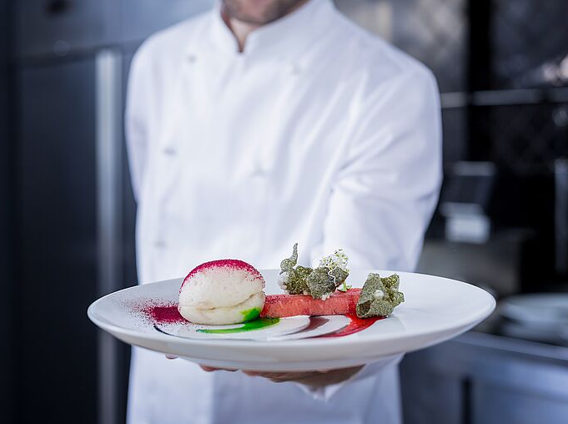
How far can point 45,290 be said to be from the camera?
5.88 ft

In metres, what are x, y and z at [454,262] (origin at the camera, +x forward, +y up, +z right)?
(1.53, -0.10, 0.33)

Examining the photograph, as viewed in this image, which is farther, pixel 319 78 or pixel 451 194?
pixel 451 194

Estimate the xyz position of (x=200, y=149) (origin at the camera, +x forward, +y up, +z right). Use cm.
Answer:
(93, 7, -10)

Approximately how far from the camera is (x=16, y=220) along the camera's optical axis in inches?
70.2

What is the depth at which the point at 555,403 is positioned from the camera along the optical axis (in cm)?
134

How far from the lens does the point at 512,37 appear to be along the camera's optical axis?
70.0 inches

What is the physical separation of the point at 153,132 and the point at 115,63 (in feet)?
2.32

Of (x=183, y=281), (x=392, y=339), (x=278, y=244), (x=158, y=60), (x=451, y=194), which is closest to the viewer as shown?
(x=392, y=339)

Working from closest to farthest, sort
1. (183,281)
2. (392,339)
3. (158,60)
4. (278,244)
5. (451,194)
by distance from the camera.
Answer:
(392,339) < (183,281) < (278,244) < (158,60) < (451,194)

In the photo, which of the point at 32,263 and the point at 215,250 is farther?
the point at 32,263

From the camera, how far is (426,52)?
5.42 ft

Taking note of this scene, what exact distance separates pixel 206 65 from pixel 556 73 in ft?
3.40

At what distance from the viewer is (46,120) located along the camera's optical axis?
69.8 inches

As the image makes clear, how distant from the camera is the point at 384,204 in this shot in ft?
2.68

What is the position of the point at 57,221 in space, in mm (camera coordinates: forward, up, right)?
(1797, -22, -519)

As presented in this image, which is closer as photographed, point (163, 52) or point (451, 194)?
point (163, 52)

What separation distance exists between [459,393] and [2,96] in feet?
4.00

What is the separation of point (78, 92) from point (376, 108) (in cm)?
109

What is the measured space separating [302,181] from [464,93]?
37.8 inches

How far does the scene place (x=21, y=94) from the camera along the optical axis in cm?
179

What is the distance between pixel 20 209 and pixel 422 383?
96 cm

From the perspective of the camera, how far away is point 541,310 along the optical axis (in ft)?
4.77
